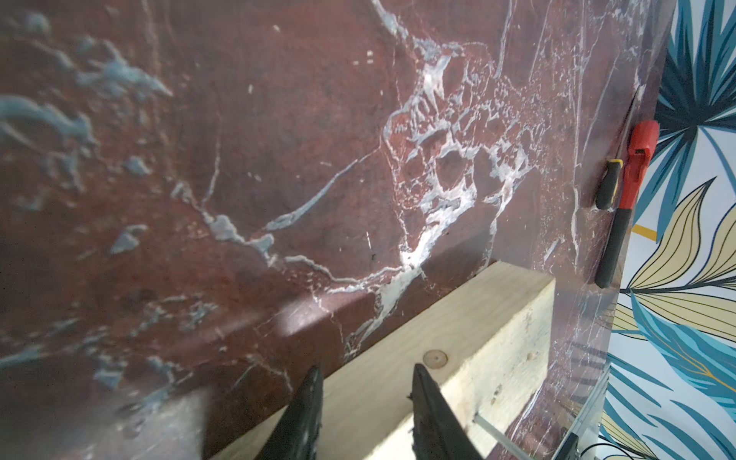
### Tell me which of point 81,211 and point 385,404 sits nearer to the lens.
point 81,211

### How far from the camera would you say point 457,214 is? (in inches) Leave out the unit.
6.3

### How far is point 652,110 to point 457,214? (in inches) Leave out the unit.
19.3

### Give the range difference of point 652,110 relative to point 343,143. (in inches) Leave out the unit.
11.7

